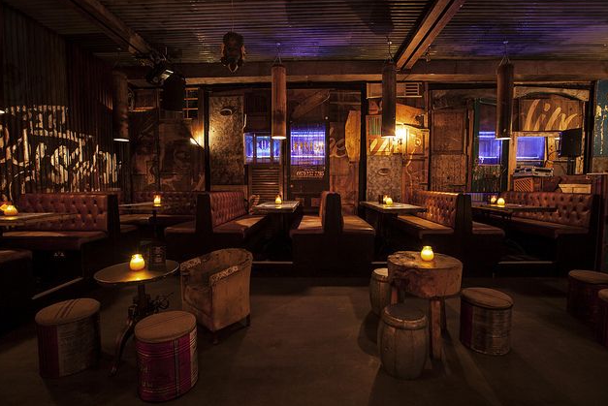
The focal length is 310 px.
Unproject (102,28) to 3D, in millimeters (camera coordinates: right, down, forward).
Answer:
(-3223, -2790, 5008)

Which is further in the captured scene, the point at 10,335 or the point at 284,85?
the point at 284,85

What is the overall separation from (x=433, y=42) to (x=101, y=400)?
693cm

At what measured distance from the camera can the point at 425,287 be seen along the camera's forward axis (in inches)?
93.0

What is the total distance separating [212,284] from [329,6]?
4401 millimetres

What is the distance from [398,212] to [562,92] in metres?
5.97

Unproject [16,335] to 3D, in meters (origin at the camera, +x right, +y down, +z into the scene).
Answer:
(-2.61, 1.21, 2.85)

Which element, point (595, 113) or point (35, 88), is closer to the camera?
point (35, 88)

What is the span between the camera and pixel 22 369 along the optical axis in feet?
7.61

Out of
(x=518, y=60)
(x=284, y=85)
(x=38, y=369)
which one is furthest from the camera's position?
(x=518, y=60)

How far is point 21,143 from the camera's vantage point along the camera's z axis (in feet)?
16.3

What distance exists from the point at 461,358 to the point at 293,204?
11.4 ft

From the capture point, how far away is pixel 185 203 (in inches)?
274

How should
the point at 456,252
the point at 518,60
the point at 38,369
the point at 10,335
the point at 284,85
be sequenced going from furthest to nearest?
the point at 518,60 > the point at 284,85 > the point at 456,252 > the point at 10,335 > the point at 38,369

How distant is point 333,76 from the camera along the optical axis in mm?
6769

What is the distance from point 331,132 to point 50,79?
538 centimetres

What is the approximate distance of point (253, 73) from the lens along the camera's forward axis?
6.80m

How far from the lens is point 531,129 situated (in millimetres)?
7204

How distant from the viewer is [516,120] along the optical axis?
7274 millimetres

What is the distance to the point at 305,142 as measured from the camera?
7305 millimetres

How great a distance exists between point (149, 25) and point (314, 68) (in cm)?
318

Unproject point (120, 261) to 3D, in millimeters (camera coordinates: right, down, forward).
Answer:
(-2801, 890, 4778)

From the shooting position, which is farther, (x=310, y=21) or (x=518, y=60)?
(x=518, y=60)
